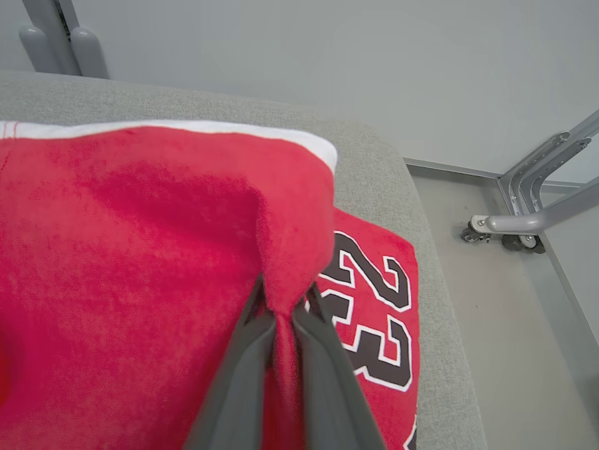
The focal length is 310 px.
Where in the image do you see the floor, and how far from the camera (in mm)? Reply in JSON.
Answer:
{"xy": [505, 312], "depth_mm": 726}

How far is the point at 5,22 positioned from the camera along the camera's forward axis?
1.332 ft

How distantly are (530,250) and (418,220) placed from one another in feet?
2.430

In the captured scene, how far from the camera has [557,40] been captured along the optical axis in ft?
1.762

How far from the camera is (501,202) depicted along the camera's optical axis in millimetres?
912

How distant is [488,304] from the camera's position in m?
0.726

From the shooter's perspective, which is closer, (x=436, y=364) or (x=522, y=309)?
(x=436, y=364)

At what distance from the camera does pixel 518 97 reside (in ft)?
2.069

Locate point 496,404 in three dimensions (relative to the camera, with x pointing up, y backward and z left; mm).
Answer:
(-359, -601, -396)

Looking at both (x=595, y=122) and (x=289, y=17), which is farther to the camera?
(x=595, y=122)

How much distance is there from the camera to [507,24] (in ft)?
1.675

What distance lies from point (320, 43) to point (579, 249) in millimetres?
678

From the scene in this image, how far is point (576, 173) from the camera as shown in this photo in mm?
813

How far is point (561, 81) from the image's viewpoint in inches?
23.86

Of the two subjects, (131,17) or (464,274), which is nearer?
(131,17)

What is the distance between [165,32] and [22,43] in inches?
8.34

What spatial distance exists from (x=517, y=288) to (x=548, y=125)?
37.9cm

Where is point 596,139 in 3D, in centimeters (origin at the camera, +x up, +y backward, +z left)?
(19.4, -72.0, -67.0)
